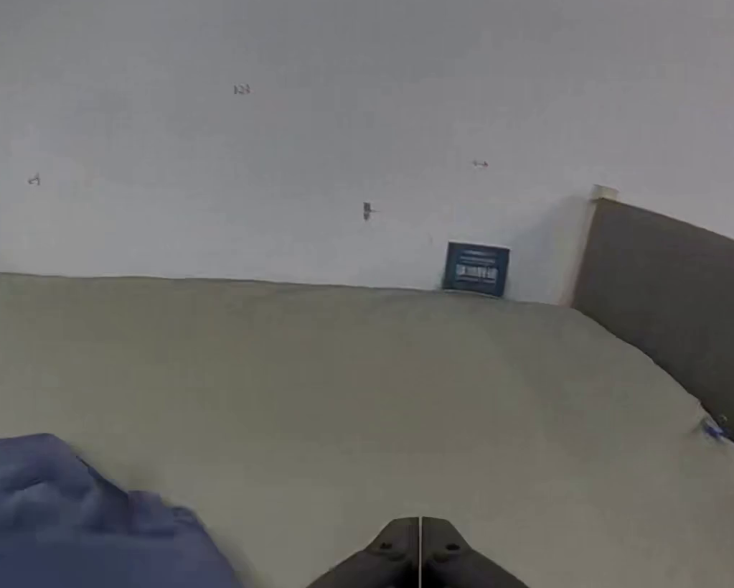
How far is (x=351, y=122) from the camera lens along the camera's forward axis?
37.10 inches

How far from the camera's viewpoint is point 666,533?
0.30 meters

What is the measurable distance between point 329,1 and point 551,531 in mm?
1107

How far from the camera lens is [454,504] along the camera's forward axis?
0.37 metres

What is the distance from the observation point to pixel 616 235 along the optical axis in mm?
841

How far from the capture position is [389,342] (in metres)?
0.71

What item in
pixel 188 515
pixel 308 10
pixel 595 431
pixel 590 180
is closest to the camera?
pixel 188 515

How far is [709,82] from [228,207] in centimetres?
149.8

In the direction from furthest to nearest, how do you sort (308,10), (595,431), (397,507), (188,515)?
1. (308,10)
2. (595,431)
3. (397,507)
4. (188,515)

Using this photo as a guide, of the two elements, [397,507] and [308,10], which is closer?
[397,507]

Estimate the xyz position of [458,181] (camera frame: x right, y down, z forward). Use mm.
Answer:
(227, -291, 1001)

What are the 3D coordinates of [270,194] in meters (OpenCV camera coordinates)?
(-0.241, -0.248, 0.988)

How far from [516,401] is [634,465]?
0.19 m

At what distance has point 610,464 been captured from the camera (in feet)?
1.33

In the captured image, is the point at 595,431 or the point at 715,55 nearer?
the point at 595,431

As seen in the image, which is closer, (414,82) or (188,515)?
(188,515)

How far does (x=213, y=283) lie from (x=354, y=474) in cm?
68.3

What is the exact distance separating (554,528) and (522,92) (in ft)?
3.24

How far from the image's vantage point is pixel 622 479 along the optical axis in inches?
14.85

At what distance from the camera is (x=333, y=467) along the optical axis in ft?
1.36

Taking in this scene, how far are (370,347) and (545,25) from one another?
36.70 inches

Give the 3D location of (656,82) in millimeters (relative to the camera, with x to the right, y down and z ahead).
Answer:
(818, -665, 901)

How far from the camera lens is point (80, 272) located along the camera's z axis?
1.01 metres
